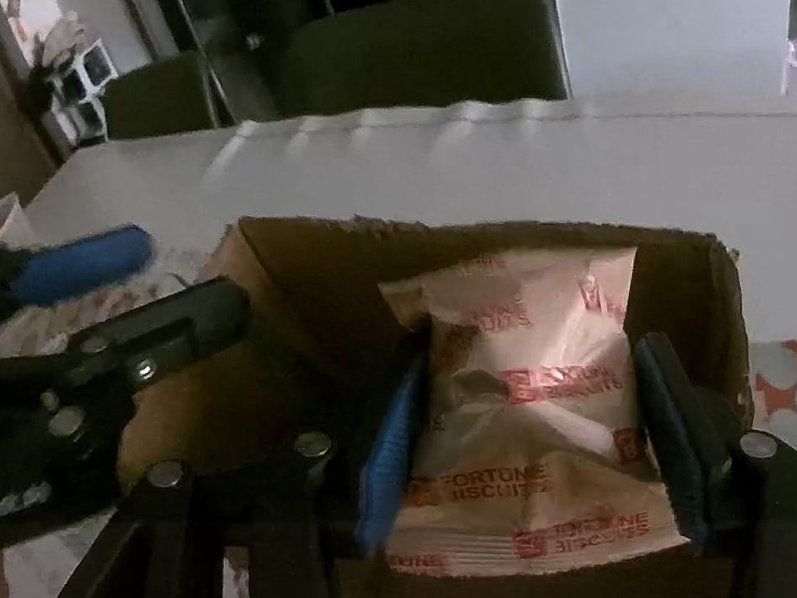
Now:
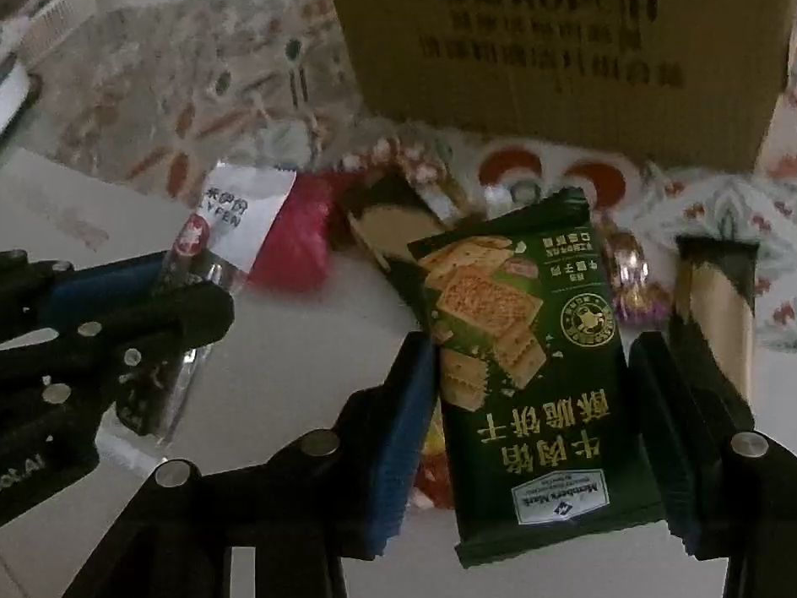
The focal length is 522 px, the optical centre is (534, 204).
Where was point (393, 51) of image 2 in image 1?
hidden
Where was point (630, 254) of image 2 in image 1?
out of view
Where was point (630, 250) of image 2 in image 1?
out of view
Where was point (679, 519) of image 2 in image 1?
on the gripper
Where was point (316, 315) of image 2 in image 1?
out of view
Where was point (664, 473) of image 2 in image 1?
on the gripper
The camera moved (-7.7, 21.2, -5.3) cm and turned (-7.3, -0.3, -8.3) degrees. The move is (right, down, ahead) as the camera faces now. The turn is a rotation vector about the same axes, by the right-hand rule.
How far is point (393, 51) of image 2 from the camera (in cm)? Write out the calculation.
Same point in image 1: hidden, so can't triangulate
Depth ≈ 26.1 cm
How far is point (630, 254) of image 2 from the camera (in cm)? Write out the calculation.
Same point in image 1: out of view, so can't triangulate
Depth ≈ 20.6 cm
